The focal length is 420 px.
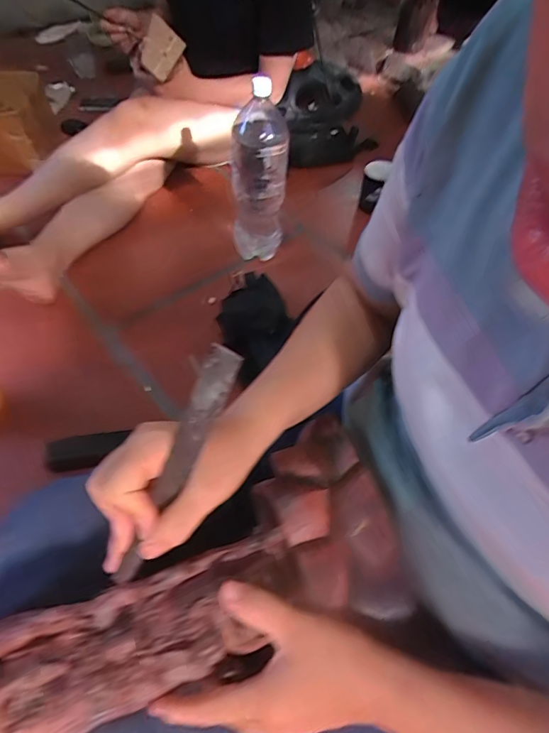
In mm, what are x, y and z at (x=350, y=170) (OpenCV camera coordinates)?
(201, -521, 1112)

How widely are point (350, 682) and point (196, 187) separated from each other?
41.56 inches

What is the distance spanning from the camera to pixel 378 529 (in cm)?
31.6

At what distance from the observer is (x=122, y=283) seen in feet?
2.960

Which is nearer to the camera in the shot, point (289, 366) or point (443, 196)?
point (443, 196)

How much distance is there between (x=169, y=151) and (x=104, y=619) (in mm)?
948

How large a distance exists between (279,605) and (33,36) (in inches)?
78.72

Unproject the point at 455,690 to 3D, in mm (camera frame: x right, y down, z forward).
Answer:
(115, 205, 264)

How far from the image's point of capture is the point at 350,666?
0.866 ft

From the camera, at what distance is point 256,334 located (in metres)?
0.698

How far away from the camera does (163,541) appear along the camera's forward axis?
261 millimetres

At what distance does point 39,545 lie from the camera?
13.19 inches

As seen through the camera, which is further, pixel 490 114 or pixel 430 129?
pixel 430 129

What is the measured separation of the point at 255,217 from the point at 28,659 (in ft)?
2.524

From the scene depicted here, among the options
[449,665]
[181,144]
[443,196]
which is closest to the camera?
[443,196]

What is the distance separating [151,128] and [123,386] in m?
0.574

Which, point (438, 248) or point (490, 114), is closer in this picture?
point (490, 114)

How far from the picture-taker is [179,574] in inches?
11.53

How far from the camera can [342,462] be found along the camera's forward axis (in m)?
0.349

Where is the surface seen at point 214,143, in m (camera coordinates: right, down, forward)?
(-0.144, -0.534, 0.999)

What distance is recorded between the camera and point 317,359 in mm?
350

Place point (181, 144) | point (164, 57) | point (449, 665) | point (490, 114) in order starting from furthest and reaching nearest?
point (181, 144) → point (164, 57) → point (449, 665) → point (490, 114)

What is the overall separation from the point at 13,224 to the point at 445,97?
915mm
